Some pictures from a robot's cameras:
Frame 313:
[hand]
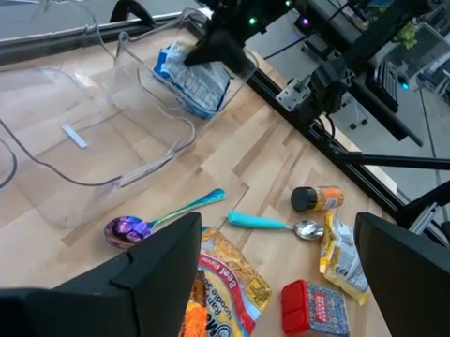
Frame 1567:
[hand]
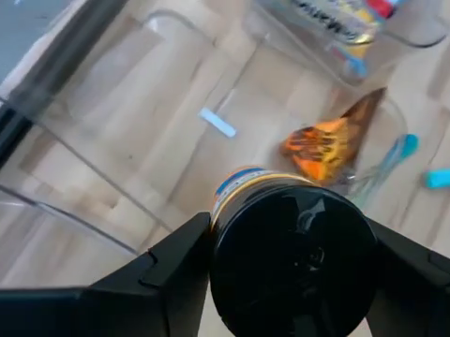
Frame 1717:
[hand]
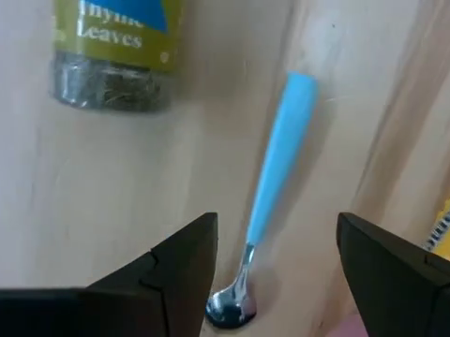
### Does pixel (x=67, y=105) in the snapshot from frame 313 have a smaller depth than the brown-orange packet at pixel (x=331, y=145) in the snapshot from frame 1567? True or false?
false

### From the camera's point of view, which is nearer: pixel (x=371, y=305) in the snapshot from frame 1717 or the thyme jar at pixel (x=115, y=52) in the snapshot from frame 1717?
pixel (x=371, y=305) in the snapshot from frame 1717

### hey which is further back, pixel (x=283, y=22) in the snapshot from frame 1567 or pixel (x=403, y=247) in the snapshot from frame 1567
pixel (x=283, y=22) in the snapshot from frame 1567

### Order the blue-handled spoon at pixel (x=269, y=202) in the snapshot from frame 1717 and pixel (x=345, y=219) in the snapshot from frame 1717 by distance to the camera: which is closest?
pixel (x=345, y=219) in the snapshot from frame 1717

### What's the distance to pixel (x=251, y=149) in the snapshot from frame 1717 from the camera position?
approx. 15.1 centimetres

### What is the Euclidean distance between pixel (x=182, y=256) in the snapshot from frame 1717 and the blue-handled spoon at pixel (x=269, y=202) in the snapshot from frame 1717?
approx. 8.5 centimetres

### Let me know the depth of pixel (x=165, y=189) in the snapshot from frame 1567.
approx. 28.8 centimetres

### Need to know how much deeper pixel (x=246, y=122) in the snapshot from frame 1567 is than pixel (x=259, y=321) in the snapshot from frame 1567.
approx. 22.5 centimetres

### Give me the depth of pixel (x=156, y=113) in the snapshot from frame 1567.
approx. 29.4 centimetres

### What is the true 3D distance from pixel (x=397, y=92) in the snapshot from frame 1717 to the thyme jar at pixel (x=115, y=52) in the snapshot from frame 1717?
approx. 12.3 centimetres

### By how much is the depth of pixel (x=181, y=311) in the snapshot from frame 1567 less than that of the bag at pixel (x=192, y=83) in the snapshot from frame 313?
47.8 centimetres

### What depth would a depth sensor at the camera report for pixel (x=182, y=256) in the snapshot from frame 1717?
approx. 7.2 centimetres

